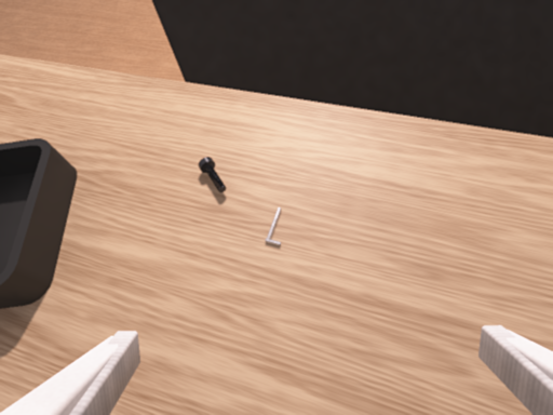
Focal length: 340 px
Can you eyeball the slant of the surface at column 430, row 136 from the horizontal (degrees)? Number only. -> 0
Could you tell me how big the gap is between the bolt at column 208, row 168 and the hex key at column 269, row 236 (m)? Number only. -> 0.050
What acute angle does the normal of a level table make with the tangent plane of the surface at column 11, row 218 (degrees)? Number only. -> 90
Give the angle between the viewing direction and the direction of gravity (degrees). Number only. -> 30
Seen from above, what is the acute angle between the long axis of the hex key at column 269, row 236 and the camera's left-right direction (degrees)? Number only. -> 71
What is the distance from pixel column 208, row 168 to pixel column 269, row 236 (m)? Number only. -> 0.088
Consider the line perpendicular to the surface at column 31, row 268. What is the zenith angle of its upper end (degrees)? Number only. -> 90
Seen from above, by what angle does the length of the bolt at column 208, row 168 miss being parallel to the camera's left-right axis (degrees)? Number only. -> 59
